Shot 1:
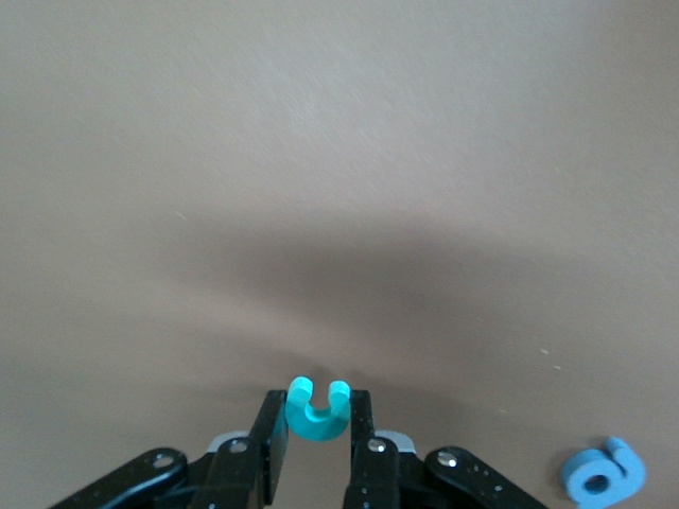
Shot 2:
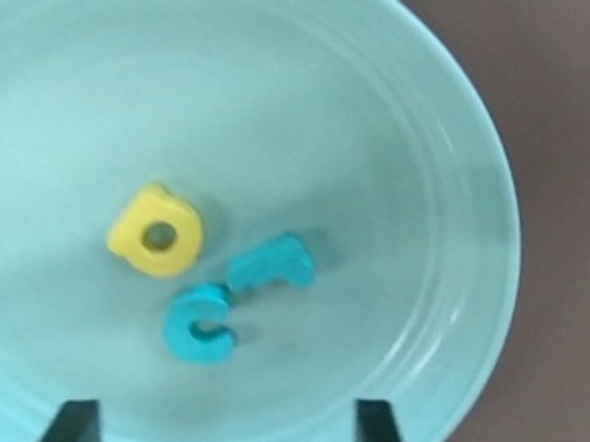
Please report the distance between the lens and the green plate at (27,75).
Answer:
Around 21.5 cm.
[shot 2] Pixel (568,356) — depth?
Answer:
Somewhere near 26.4 cm.
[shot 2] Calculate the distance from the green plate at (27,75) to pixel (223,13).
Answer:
About 5.9 cm.
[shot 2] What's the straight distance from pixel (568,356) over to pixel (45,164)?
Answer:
17.8 cm or so.
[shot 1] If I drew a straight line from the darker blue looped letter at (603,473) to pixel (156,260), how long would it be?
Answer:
Approximately 21.5 cm.
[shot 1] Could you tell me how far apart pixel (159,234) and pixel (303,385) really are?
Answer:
About 8.6 cm.
